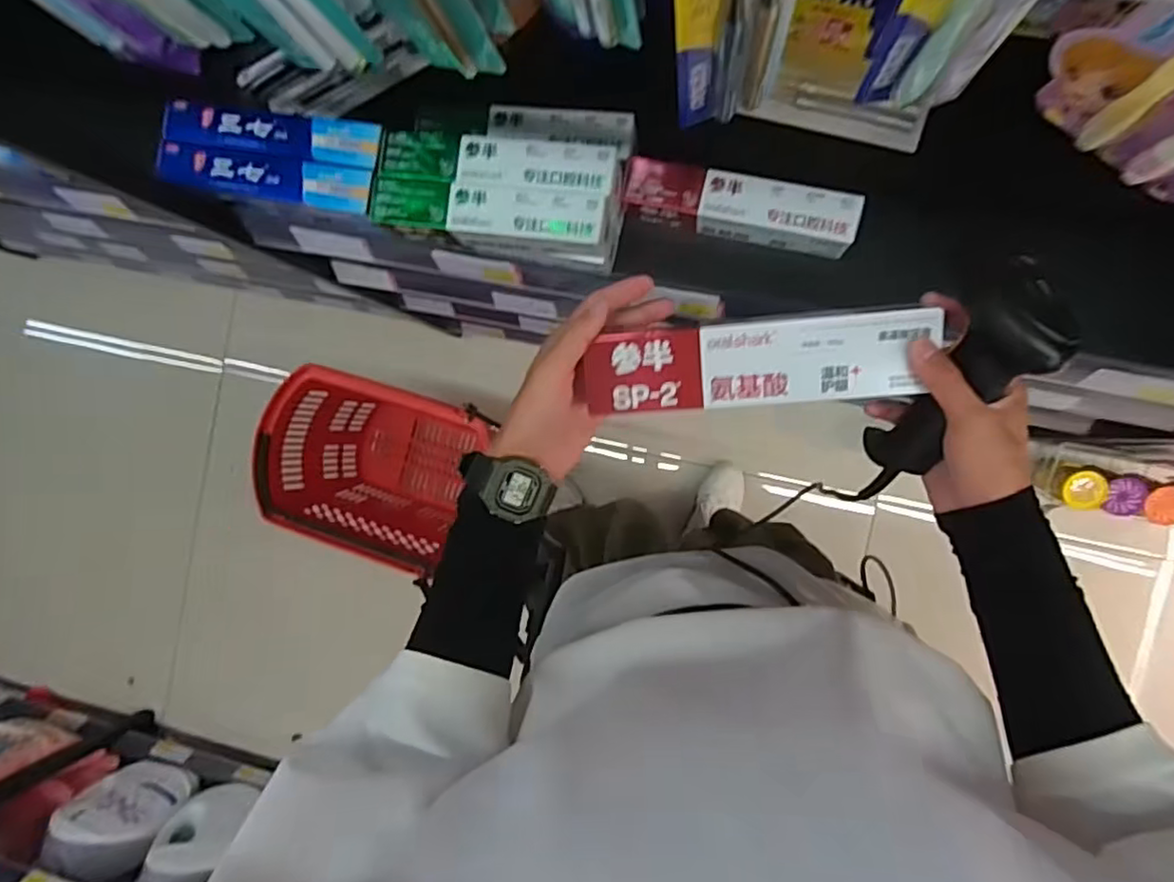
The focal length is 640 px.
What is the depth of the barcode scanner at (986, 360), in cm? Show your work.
Edges: (869, 457), (1056, 292)
Physical size ≈ 16.2 cm
Size in the image = sqrt((1056 - 869)^2 + (457 - 292)^2) = 249 px
Distance = focal length * physical size / size in the image = 640 * 16.2 / 249 = 41.6 cm
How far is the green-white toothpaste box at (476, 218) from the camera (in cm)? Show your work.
Edges: (372, 190), (609, 224)
Physical size ≈ 23.0 cm
Size in the image = sqrt((609 - 372)^2 + (224 - 190)^2) = 239 px
Distance = focal length * physical size / size in the image = 640 * 23.0 / 239 = 61.6 cm
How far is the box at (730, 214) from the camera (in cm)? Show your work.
Edges: (626, 187), (859, 228)
Physical size ≈ 23.2 cm
Size in the image = sqrt((859 - 626)^2 + (228 - 187)^2) = 237 px
Distance = focal length * physical size / size in the image = 640 * 23.2 / 237 = 62.6 cm
